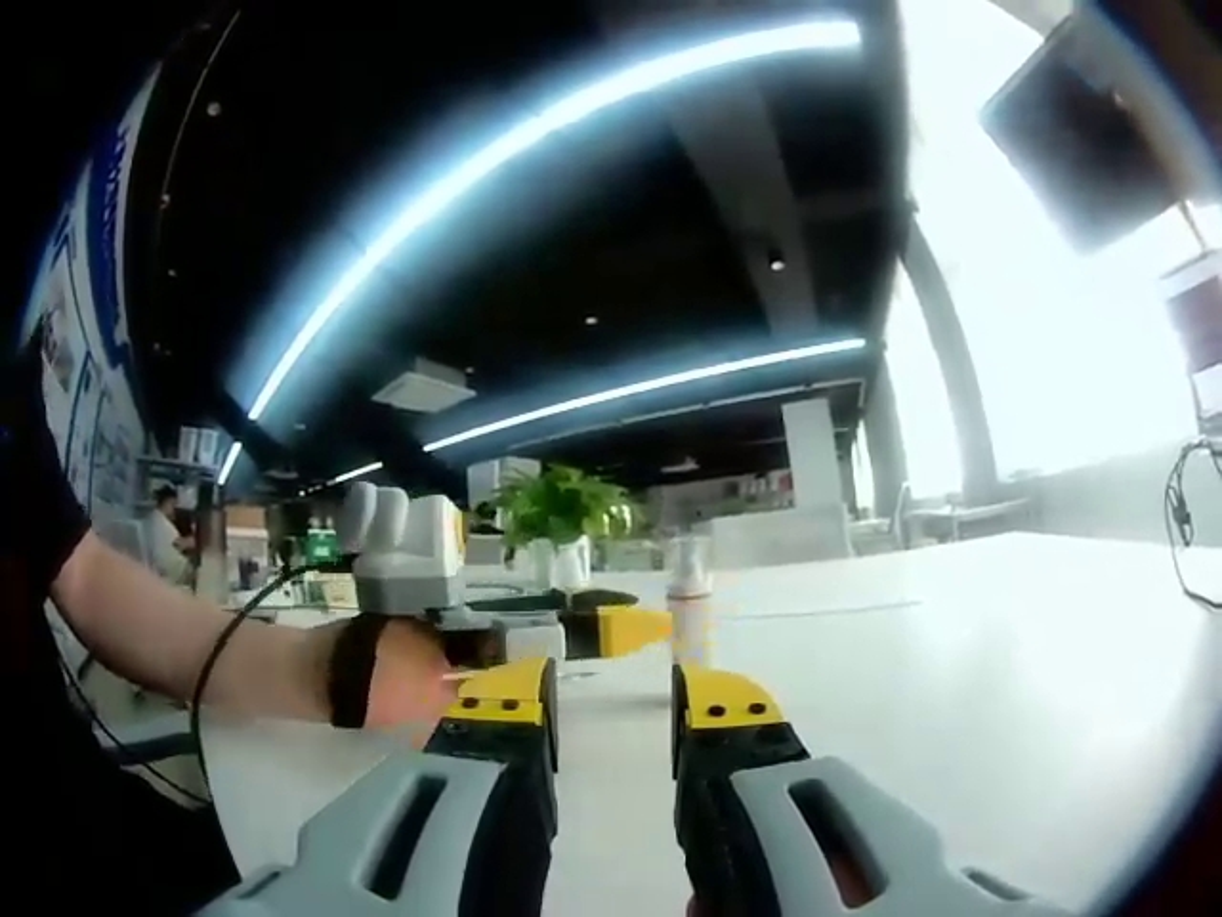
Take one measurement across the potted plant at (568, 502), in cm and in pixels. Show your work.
Actual span ≈ 25.9 cm
Edges: (529, 555), (590, 474)
Span in the image = √((590 − 529)² + (555 − 474)²) = 101 px
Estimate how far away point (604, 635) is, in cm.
21.5
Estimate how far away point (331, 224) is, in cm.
165.5
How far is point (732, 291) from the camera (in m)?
2.897
